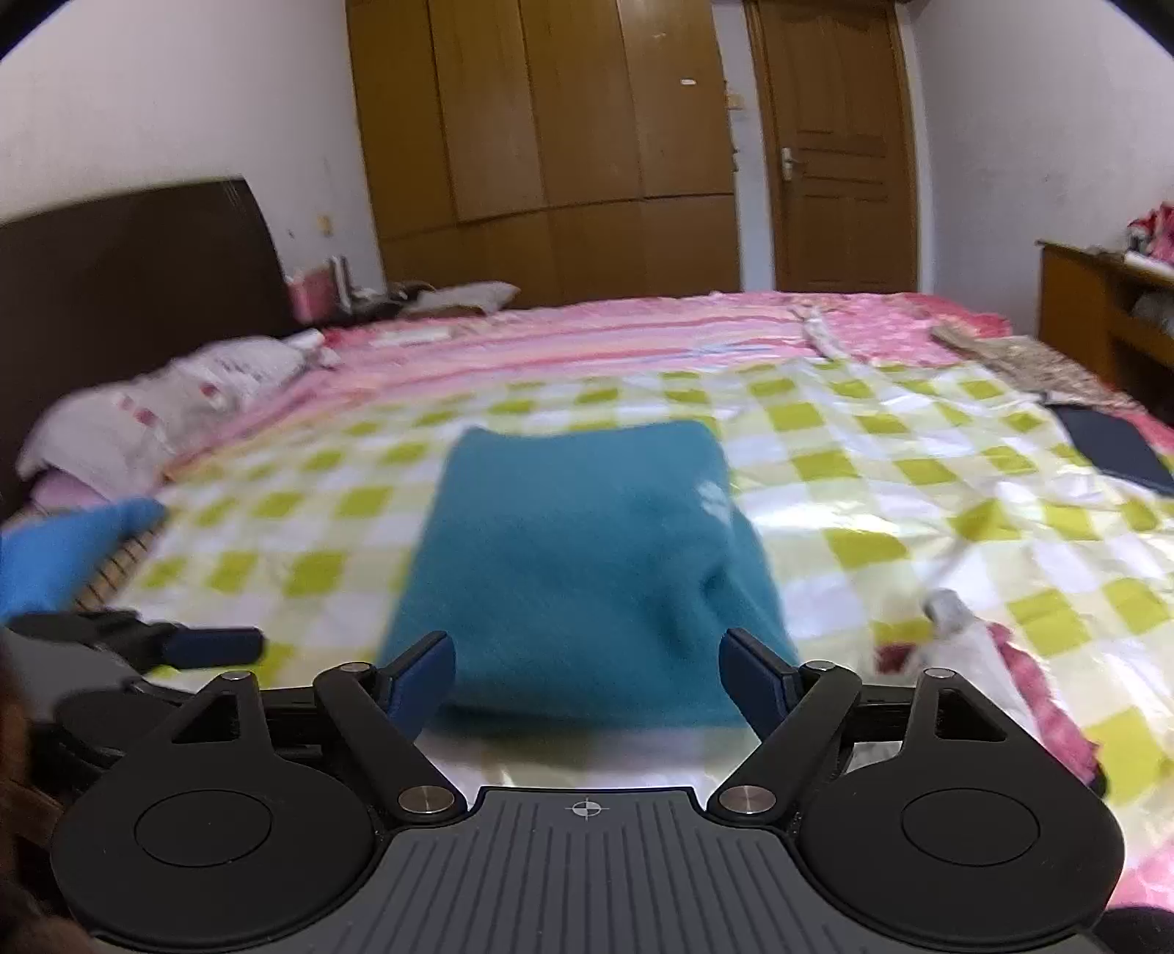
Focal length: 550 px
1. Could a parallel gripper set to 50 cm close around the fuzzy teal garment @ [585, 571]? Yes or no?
yes
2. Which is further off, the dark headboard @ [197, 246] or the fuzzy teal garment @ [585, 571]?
dark headboard
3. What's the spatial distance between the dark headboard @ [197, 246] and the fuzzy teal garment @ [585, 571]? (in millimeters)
1495
